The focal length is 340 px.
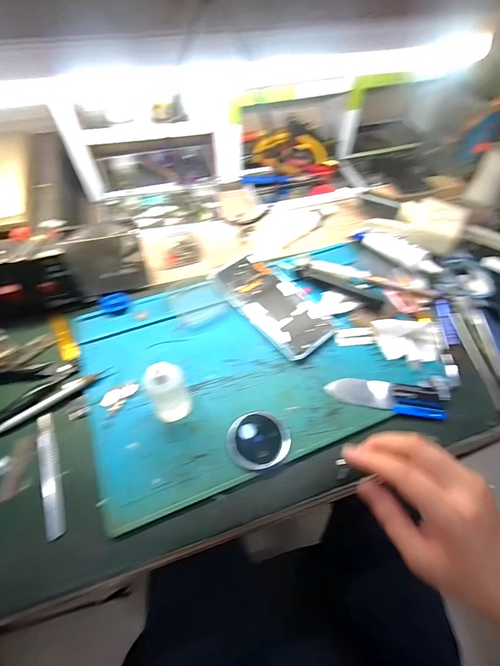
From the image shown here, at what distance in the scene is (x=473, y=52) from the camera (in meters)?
0.334

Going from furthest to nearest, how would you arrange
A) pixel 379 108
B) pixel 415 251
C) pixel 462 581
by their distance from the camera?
pixel 379 108 → pixel 415 251 → pixel 462 581

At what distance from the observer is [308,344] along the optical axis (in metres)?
0.388

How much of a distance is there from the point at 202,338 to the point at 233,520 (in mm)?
195

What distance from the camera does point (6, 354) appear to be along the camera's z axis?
38.3cm

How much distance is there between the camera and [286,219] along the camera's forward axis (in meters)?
0.520

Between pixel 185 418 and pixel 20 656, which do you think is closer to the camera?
pixel 185 418

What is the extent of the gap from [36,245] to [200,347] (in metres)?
0.199

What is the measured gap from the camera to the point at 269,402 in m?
0.353

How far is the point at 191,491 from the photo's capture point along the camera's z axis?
0.307 m

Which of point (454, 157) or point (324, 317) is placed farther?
point (454, 157)

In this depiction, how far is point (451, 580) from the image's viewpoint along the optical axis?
224 mm

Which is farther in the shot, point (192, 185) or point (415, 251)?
point (192, 185)

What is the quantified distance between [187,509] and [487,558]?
0.752 feet

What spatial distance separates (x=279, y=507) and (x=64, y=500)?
193 millimetres

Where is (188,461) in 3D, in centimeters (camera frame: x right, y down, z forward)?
(-5.9, 12.3, 32.2)

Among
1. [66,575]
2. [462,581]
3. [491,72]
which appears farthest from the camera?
[491,72]

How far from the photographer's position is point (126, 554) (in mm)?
281

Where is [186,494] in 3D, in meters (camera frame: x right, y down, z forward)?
(-0.058, 0.148, 0.305)

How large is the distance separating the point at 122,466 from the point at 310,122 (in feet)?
2.068

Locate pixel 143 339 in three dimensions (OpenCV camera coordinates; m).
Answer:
(-0.122, 0.008, 0.391)

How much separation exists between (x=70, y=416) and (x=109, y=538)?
0.412 feet

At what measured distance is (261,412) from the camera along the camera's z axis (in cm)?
34.6
